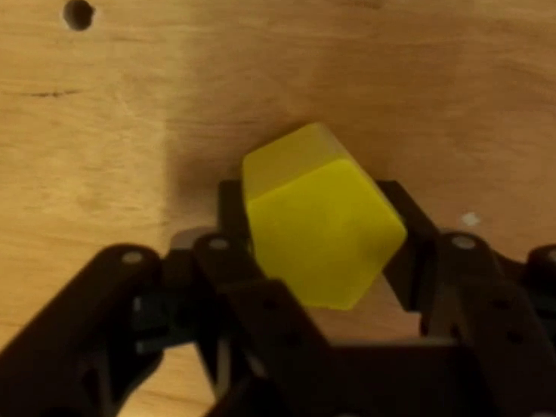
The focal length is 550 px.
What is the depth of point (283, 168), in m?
0.146
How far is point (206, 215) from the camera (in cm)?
18.3
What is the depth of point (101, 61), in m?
0.173
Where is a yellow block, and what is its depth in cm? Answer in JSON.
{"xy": [328, 233], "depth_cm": 13.9}
